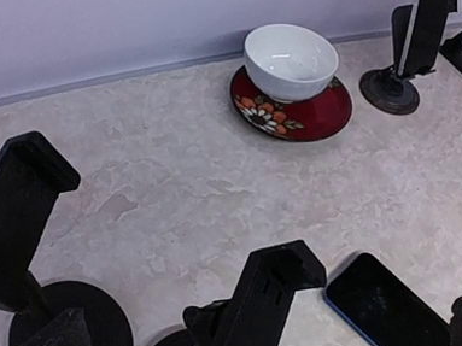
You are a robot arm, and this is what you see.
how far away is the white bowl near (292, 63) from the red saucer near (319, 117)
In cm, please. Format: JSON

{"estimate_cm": 8.3}

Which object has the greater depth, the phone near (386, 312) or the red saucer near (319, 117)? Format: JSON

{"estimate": "red saucer"}

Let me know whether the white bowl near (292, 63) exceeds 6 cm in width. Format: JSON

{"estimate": true}

